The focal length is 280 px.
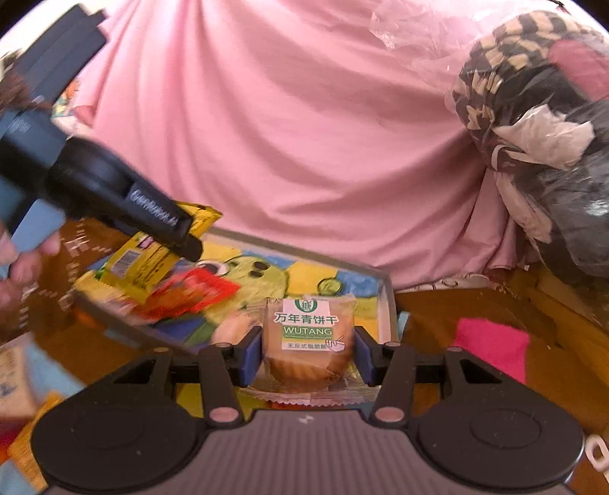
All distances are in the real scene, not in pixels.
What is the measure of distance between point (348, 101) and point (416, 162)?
15.4 centimetres

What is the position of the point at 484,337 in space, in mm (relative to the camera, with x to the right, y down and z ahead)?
(159, 66, 214)

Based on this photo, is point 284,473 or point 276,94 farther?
point 276,94

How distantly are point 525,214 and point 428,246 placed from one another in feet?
0.545

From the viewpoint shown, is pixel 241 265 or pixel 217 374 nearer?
pixel 217 374

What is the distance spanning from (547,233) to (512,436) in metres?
0.356

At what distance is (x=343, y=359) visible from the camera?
0.396 feet

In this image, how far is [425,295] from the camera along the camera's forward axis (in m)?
0.353

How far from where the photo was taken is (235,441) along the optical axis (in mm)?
47

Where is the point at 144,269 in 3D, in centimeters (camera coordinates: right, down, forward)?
(-11.7, 0.4, 17.8)

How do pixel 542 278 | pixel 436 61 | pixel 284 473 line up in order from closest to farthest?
1. pixel 284 473
2. pixel 436 61
3. pixel 542 278

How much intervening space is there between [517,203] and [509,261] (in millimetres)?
124

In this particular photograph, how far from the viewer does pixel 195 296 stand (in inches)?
12.46

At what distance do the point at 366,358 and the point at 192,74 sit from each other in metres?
0.548

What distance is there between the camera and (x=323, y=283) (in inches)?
16.03

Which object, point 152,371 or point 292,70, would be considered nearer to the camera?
point 152,371

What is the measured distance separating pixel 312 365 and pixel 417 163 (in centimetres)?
39.5

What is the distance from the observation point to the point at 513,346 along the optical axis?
204 mm

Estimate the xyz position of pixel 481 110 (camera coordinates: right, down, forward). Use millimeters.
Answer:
(207, -185, 254)

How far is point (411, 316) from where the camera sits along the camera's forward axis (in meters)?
0.288

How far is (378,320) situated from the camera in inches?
13.92

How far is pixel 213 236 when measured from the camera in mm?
451

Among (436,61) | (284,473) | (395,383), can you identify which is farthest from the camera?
(436,61)
